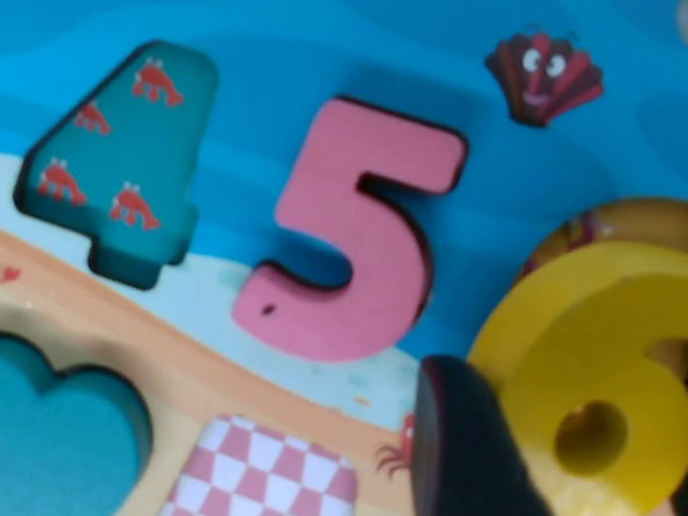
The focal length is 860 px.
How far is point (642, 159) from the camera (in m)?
0.127
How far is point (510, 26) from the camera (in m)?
0.128
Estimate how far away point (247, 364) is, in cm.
13.8
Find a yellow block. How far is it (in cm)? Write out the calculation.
Position in the image: (601, 416)
Edges: (489, 379), (678, 379)
Apparent size = 678 - 489 = 189 px
Actual size ≈ 2.3 cm
Distance from the camera = focal length * actual size / apparent size = 860 * 2.3 / 189 = 10.5 cm
